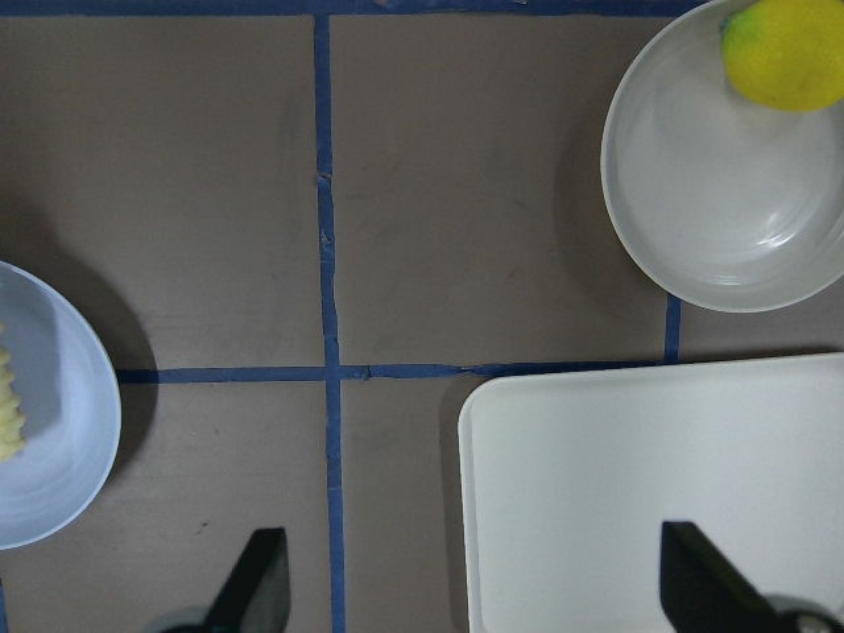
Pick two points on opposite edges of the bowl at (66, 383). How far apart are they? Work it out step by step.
Physical span ~ 15.8 cm
Opposite edges: (60, 294), (60, 528)
Apparent span = 528 - 294 = 234 px
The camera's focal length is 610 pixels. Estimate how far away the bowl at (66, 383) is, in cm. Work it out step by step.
Depth = focal length * physical span / apparent span = 610 * 15.8 / 234 = 41.2 cm
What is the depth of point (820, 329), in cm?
43.5
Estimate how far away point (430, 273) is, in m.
0.42
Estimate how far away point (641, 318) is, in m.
0.43
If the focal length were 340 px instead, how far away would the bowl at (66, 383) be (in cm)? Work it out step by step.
Depth = focal length * physical span / apparent span = 340 * 15.8 / 234 = 23.0 cm
